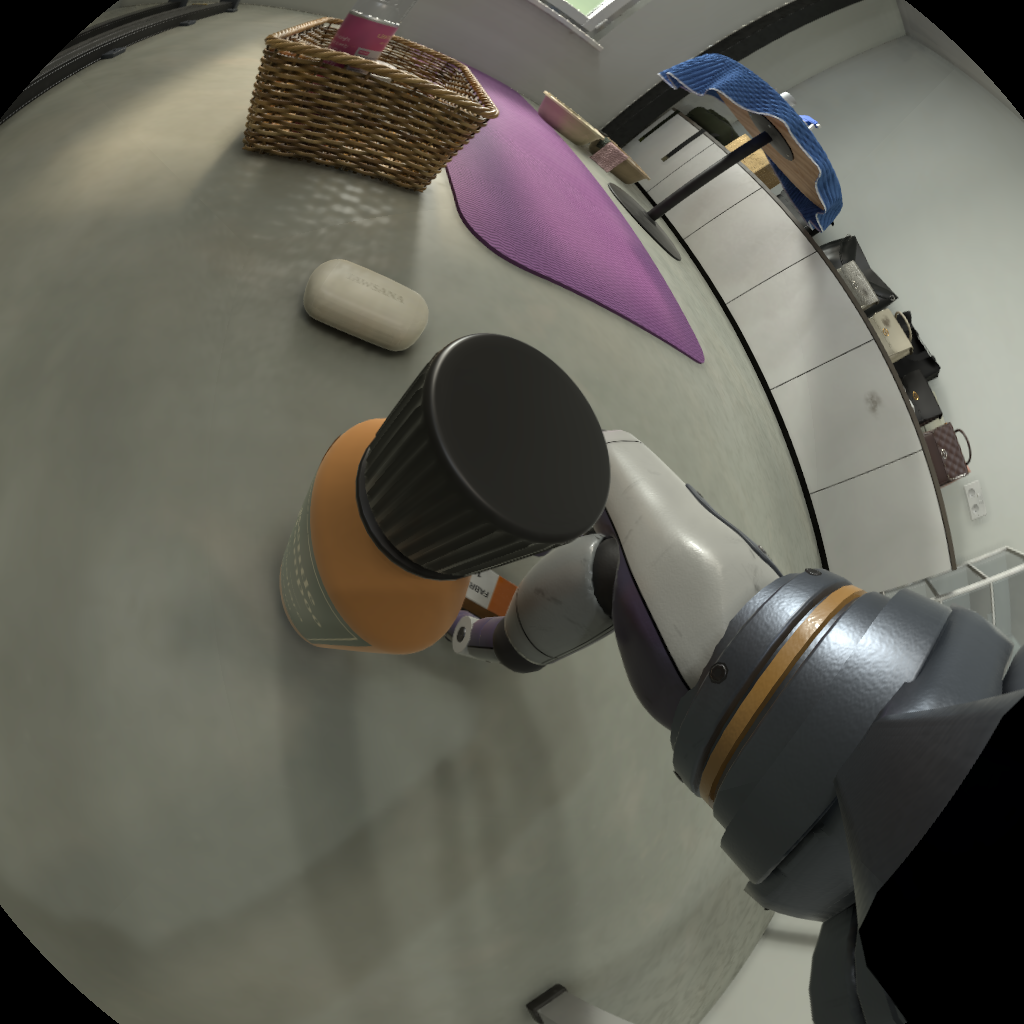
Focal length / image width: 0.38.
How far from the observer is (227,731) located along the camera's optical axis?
12.2cm

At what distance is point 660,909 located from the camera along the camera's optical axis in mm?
224

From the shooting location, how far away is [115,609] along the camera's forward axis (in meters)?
0.10

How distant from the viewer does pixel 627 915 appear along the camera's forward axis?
20.3 cm

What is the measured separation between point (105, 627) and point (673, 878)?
1.630 ft

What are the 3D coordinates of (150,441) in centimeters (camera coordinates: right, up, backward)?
(-18.1, 3.5, -13.3)

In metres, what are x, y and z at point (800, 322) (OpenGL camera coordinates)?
(1.038, 0.682, -1.012)

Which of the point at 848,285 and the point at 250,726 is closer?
the point at 250,726

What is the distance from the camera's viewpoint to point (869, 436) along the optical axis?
2.882 ft

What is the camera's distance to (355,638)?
0.254 ft

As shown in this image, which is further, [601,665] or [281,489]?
[601,665]

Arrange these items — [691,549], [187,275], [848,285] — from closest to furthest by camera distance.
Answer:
[691,549], [187,275], [848,285]

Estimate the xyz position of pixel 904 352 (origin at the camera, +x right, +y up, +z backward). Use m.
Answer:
(1.407, 0.572, -0.795)

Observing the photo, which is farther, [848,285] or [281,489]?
[848,285]

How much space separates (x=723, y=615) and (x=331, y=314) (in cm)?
24.5

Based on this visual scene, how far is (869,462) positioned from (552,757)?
4.476 feet

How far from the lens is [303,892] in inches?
4.17

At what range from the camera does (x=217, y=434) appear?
158 millimetres

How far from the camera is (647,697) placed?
77 mm

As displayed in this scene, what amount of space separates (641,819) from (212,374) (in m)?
0.45

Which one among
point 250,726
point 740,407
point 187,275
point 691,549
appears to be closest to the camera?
point 691,549

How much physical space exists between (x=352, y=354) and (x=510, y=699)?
23.8 cm

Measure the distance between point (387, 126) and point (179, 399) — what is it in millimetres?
314
